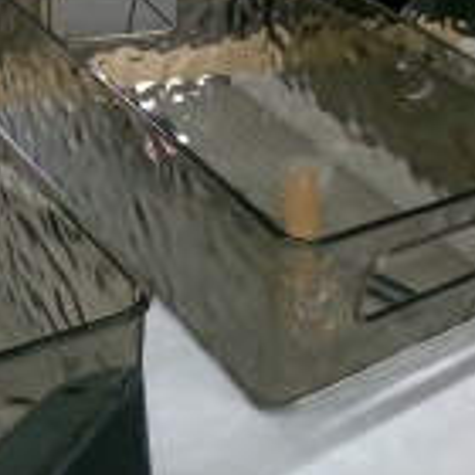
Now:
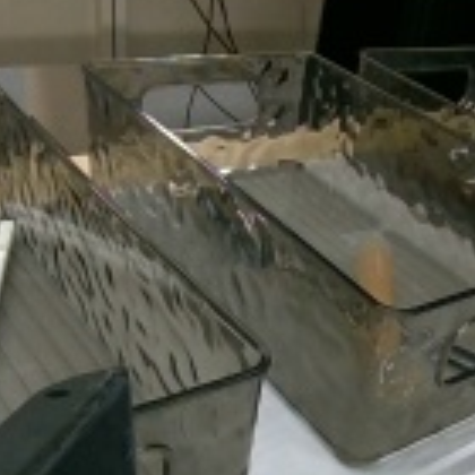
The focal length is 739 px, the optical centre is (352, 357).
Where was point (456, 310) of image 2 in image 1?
[374, 239]
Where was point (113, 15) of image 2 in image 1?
out of view
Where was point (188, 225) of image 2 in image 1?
[87, 146]
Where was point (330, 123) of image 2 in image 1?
[257, 32]
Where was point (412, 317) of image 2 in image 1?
[324, 247]
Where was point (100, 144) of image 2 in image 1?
out of view
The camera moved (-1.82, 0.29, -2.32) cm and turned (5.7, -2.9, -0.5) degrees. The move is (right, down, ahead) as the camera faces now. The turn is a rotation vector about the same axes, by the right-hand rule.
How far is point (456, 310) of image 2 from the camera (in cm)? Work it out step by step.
In image 1: (374, 239)
Lens distortion: small
Corrected for the turn = (374, 239) rotated by (-5.7, 2.9, 0.5) degrees = (412, 314)
Shift in x = 412 - 456 = -44 px
Pixels from centre = 412 - 352 = 60 px
Depth = (focal length * move right - pixels from centre * move ahead) / shift = (739 * (-1.82) - 60 * (-2.32)) / (-44) = (-1344.98 - (-139.2)) / (-44) = -1205.78 / (-44) = 27.4 cm
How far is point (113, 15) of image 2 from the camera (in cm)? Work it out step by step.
In image 1: out of view, so can't triangulate
Depth ~ 116.2 cm
